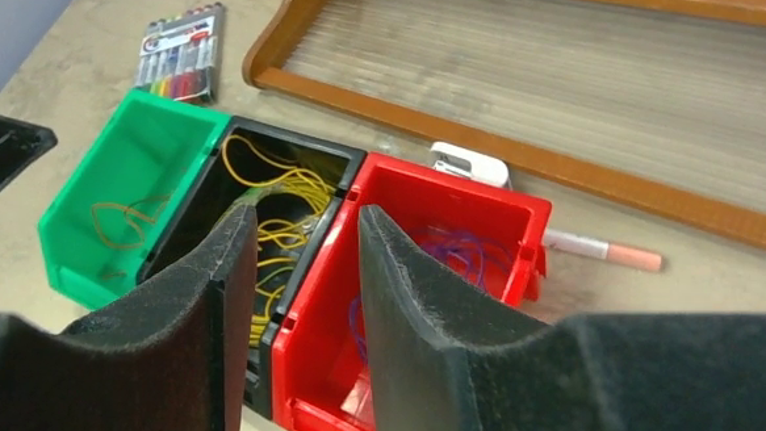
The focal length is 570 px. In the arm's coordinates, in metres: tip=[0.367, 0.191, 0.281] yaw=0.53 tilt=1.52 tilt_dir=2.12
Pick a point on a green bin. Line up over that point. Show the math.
Green bin: pixel (153, 147)
Spot straight below the gripper: (465, 417)
Error right in the picture ≈ -0.244 m
Error up in the picture ≈ 0.243 m
Picture right, in the arm's axes = (cos(yaw), sin(yaw)) = (cos(0.53), sin(0.53)) = (0.863, 0.506)
Picture up, in the arm's axes = (-sin(yaw), cos(yaw)) = (-0.506, 0.863)
Move = error right * picture right + error up * picture up = -0.244 * (0.863, 0.506) + 0.243 * (-0.506, 0.863) = (-0.334, 0.086) m
Target = tip + move = (0.367, 0.191) + (-0.334, 0.086) = (0.033, 0.277) m
Length of the move = sqrt((-0.334)^2 + 0.086^2) = 0.345 m
Lined up already (within 0.02 m)? 0.345 >= 0.02, so no
